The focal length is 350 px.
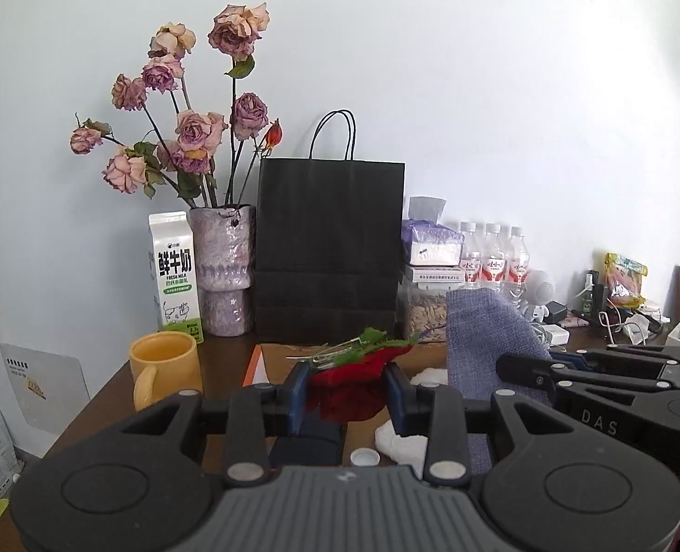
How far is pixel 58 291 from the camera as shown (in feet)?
2.247

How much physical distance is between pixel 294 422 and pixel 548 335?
2.197 feet

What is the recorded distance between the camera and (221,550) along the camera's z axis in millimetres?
37

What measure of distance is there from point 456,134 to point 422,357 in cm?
47.6

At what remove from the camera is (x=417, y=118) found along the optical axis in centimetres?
64.6

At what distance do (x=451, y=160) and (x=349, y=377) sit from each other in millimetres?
647

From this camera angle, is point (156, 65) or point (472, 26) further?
point (472, 26)

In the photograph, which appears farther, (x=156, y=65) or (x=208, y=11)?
(x=208, y=11)

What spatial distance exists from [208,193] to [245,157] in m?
0.125

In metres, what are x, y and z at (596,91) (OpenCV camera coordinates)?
(0.683, -0.503, 0.633)

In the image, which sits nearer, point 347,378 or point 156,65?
point 347,378

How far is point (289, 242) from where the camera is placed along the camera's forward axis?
589 millimetres

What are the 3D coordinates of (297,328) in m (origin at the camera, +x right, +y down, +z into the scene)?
(-0.077, 0.095, 0.617)

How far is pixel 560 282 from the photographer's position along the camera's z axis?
746 millimetres

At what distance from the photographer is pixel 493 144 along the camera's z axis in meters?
0.664

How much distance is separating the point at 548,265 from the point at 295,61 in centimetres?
74.0

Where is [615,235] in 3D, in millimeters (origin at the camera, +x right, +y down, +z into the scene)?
(760, -120, 726)

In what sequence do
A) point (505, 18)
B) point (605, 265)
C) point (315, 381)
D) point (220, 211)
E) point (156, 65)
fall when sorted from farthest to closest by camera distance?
point (605, 265), point (505, 18), point (220, 211), point (156, 65), point (315, 381)

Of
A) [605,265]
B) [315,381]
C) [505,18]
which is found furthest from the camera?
[605,265]

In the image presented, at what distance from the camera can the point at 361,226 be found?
584mm

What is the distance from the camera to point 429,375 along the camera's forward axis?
41.4 centimetres

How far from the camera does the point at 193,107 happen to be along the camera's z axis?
24.12 inches

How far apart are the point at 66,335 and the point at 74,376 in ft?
0.416
